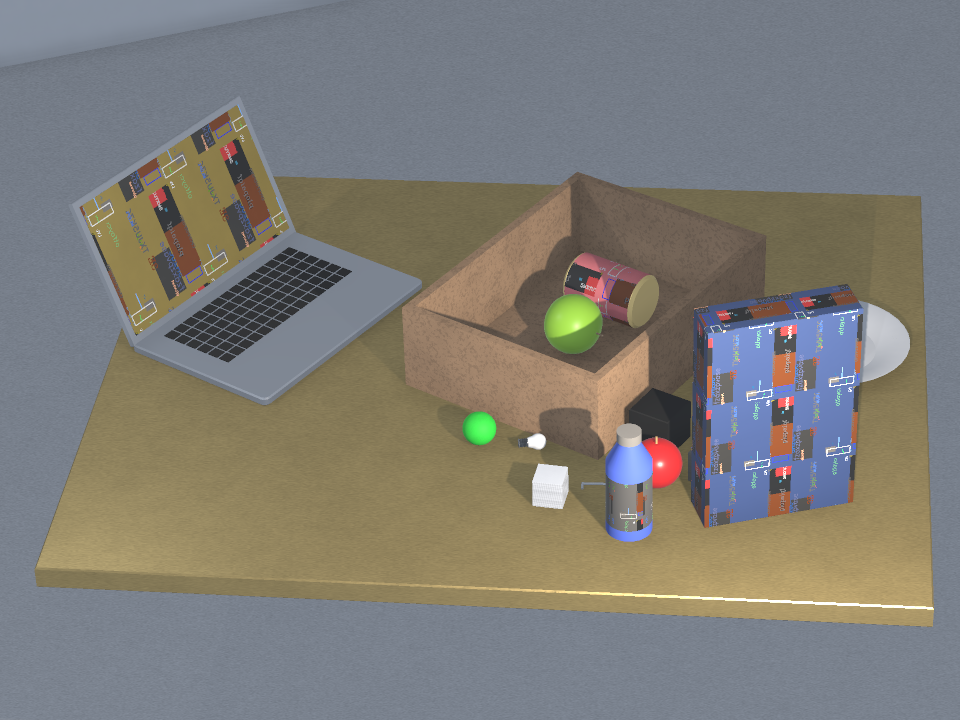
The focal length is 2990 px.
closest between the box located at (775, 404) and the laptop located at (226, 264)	the box
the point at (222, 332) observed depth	13.0 ft
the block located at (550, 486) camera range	12.0 ft
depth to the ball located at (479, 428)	12.3 ft
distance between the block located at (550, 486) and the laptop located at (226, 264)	2.2 ft
